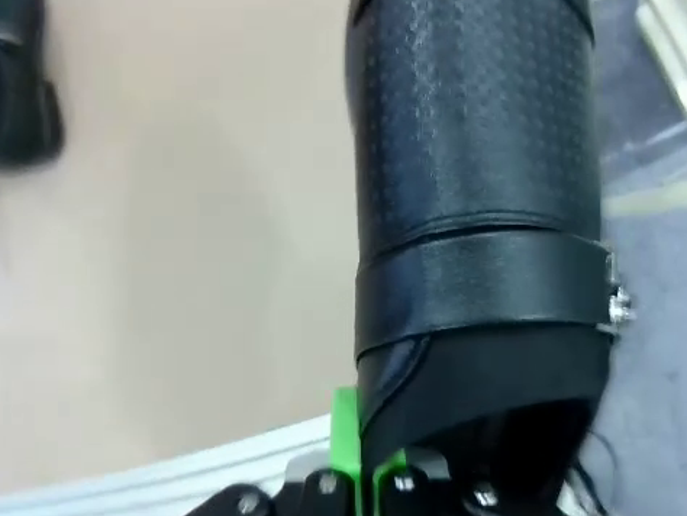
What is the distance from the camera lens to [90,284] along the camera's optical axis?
0.44m

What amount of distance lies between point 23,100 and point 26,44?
5.5 cm

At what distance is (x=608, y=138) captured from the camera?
1.16m

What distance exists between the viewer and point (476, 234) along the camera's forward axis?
10.7 centimetres

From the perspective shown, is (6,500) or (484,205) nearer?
(484,205)

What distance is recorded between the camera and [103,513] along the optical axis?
2.131ft

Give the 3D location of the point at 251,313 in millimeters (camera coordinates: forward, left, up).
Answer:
(419, 74, -45)

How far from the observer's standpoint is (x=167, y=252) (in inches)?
16.65

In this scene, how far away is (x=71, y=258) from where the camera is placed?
1.439 feet

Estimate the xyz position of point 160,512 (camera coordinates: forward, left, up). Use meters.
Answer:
(0.630, 0.252, -0.344)

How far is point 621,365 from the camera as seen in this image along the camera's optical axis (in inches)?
48.61

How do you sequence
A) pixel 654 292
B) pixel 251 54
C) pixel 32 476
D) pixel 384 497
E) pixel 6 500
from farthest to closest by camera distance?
1. pixel 654 292
2. pixel 6 500
3. pixel 32 476
4. pixel 251 54
5. pixel 384 497

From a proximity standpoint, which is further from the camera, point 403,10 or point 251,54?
point 251,54

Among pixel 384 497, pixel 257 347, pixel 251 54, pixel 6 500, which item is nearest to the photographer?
pixel 384 497

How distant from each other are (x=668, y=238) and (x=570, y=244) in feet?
4.34

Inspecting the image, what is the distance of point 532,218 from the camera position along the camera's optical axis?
0.350 ft

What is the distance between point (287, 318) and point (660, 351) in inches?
47.54

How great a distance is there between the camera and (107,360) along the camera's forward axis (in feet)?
1.47

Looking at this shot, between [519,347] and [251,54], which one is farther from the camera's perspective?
[251,54]

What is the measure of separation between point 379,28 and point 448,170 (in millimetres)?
42

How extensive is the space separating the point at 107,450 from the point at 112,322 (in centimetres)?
13.7

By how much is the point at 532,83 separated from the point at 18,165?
419mm

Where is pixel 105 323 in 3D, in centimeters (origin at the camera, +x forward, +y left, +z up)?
(44.2, 21.6, -5.9)
